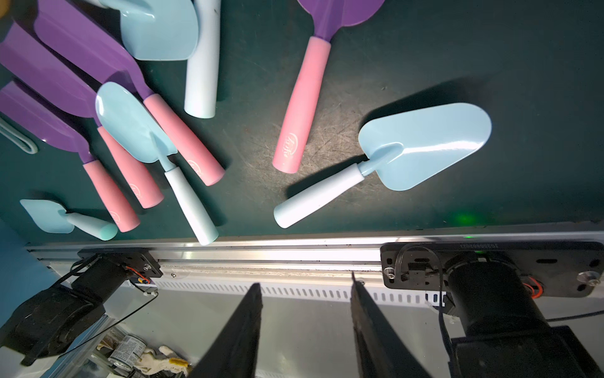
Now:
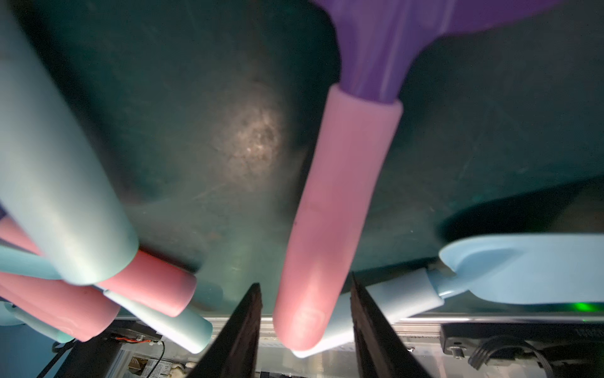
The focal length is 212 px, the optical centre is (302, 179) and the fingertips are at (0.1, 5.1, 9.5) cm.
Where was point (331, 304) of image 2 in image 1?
[302, 145]
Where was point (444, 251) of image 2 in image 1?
[359, 134]
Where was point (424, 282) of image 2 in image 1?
[354, 166]
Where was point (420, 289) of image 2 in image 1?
[351, 171]
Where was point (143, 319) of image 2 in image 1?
[179, 197]
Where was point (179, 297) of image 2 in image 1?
[215, 172]
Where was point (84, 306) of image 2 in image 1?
[147, 182]
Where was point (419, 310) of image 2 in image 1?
[350, 183]
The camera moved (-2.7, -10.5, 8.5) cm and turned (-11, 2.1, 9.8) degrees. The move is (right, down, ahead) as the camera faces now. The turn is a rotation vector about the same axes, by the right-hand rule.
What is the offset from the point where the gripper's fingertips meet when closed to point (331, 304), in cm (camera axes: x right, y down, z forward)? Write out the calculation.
Same point in image 1: (302, 145)
Lens distortion: small, but non-square pixels can throw off triangulation
Estimated depth ≈ 7.7 cm
Right of the camera ≈ 1.1 cm
Down from the camera ≈ 4.3 cm
Offset = (right, down, depth) - fingertips = (1.1, 4.3, 7.7) - (0.1, 5.1, 9.5) = (1.0, -0.8, -1.8) cm
Between the fingers? maybe
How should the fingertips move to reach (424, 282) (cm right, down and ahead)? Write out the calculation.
Same point in image 1: (354, 166)
Lens distortion: small
With the camera's turn undone = (354, 166) rotated by (11, -2.1, -9.8) degrees = (341, 116)
Disparity in y = 116 - 282 = -166 px
Pixels from centre = 116 - 179 = -63 px
Depth = (focal length * move down - pixels from centre * move ahead) / disparity = (212 * (-10.5) - (-63) * 8.5) / (-166) = (-2226 - (-535.5)) / (-166) = -1690.5 / (-166) = 10.2 cm
Right of the camera ≈ 5.9 cm
Down from the camera ≈ 4.7 cm
Offset = (right, down, depth) - fingertips = (5.9, 4.7, 10.2) - (0.1, 5.1, 9.5) = (5.8, -0.4, 0.7) cm
Between the fingers? no
